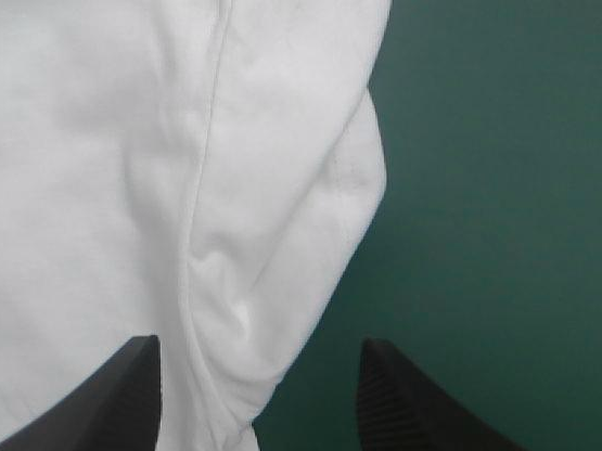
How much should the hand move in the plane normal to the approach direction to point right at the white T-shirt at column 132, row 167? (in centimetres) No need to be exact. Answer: 5 left / 2 up
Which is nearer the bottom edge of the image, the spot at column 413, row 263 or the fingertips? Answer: the fingertips
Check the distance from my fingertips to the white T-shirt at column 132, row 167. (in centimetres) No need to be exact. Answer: 12
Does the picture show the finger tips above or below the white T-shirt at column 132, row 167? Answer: below
